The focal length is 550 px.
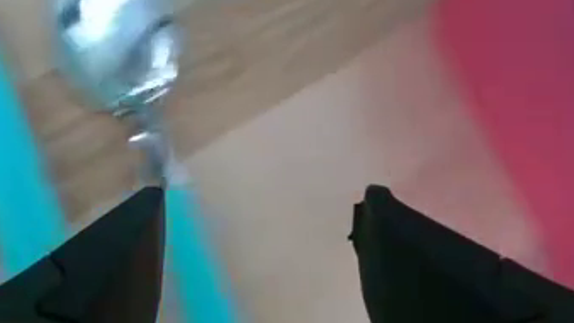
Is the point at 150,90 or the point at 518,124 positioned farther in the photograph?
the point at 518,124

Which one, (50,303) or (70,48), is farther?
(70,48)

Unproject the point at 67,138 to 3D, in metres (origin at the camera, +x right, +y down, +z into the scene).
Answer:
(-0.070, -0.007, 0.168)

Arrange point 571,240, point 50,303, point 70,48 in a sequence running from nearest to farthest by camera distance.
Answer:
point 50,303
point 70,48
point 571,240

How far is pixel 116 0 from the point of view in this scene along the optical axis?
6.87 inches

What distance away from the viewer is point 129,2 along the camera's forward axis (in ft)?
0.579

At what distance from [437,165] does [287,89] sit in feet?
0.199

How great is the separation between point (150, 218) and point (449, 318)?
0.148 feet

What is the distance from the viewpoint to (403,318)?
0.289 ft

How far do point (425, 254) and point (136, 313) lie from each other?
0.042 m

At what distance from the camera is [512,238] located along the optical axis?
0.212 m

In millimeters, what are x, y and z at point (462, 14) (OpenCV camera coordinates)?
(66, -56, 219)

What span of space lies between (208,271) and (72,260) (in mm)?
103

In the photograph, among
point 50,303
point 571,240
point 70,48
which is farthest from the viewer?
point 571,240

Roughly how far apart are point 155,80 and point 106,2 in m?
0.031

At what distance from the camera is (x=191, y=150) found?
18.1 centimetres

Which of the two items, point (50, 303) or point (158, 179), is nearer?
point (50, 303)

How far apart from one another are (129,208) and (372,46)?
144 millimetres

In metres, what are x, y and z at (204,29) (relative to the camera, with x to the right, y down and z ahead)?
(-0.030, -0.047, 0.191)

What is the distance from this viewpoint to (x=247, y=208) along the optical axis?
183mm

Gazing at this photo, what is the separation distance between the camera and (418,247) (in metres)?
0.082

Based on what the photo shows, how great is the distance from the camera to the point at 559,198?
0.207 meters

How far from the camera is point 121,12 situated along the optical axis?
0.175 metres
